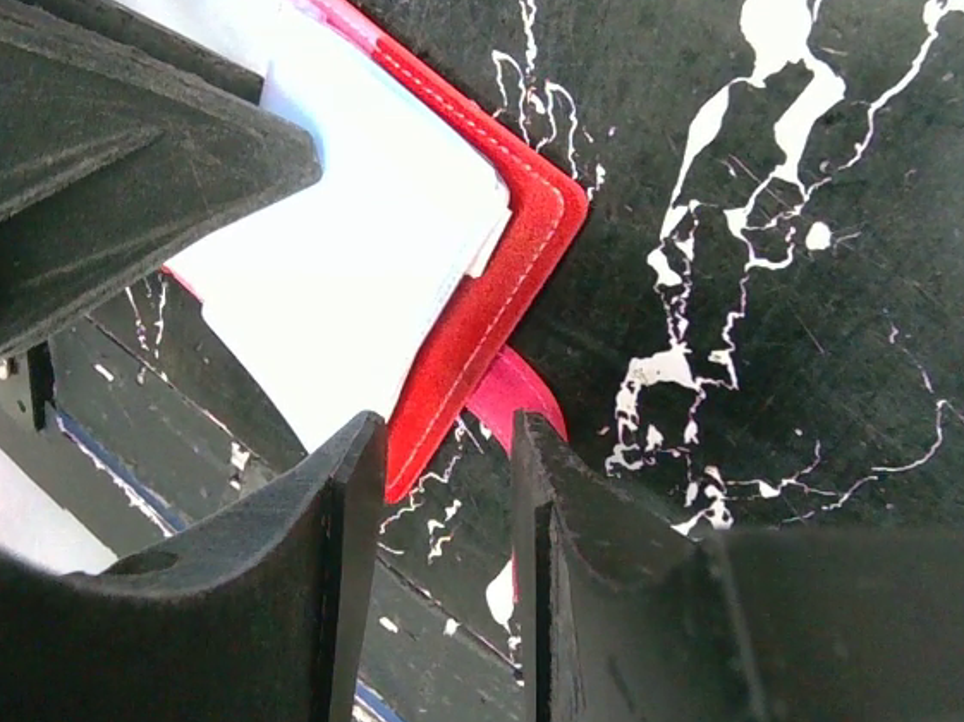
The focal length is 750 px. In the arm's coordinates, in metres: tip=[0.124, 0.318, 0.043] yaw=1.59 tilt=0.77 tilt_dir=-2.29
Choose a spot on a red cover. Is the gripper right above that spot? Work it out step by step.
Red cover: at (488, 305)
Going straight down, the gripper lands at: (517, 378)
Offset right in the picture: about -0.007 m
Offset up in the picture: about 0.017 m
Picture right, in the arm's axes = (cos(yaw), sin(yaw)) = (cos(1.59), sin(1.59)) = (-0.019, 1.000)
Picture up, in the arm's axes = (-sin(yaw), cos(yaw)) = (-1.000, -0.019)
Move = offset right * picture right + offset up * picture up = -0.007 * (-0.019, 1.000) + 0.017 * (-1.000, -0.019) = (-0.017, -0.007) m
Target = tip + move = (0.124, 0.318) + (-0.017, -0.007) = (0.107, 0.311) m
Distance to move = sqrt((-0.017)^2 + (-0.007)^2) = 0.018 m
Lined up (within 0.02 m)? 0.018 < 0.02, so yes
